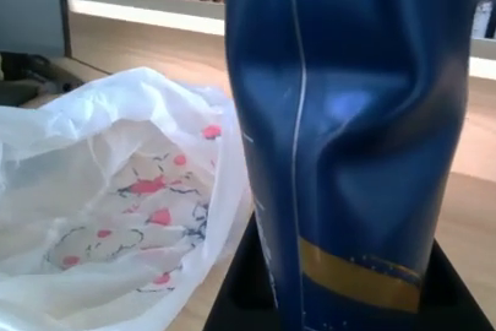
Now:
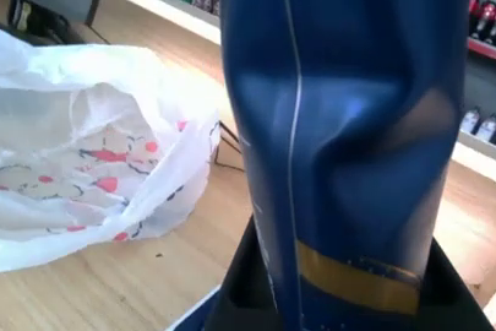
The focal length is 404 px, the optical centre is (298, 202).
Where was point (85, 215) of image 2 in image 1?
[160, 260]
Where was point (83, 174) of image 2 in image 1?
[134, 215]
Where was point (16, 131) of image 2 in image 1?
[56, 196]
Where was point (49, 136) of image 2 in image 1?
[85, 188]
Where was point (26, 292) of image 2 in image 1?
out of view
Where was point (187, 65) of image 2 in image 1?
[177, 61]
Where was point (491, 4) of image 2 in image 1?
out of view
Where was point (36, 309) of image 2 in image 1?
out of view
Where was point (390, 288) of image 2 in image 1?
on the gripper
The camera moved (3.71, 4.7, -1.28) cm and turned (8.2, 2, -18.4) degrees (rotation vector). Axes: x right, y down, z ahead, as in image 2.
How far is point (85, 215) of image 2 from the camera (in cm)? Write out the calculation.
Same point in image 1: (160, 260)
Lens distortion: small
Corrected for the turn = (160, 260) rotated by (-8.2, -2, 18.4) degrees = (120, 269)
Shift in y = 269 - 215 = 54 px
Pixels from centre = 269 - 202 = 67 px
Depth = (focal length × move down - pixels from centre × move ahead) / shift = (404 × 4.7 - 67 × (-1.28)) / 54 = (1898.8 - (-85.76)) / 54 = 1984.56 / 54 = 36.8 cm
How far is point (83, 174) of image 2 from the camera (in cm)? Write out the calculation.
Same point in image 1: (134, 215)
Lens distortion: small
Corrected for the turn = (134, 215) rotated by (-8.2, -2, 18.4) degrees = (112, 217)
Shift in y = 217 - 174 = 43 px
Pixels from centre = 217 - 202 = 15 px
Depth = (focal length × move down - pixels from centre × move ahead) / shift = (404 × 4.7 - 15 × (-1.28)) / 43 = (1898.8 - (-19.2)) / 43 = 1918 / 43 = 44.6 cm
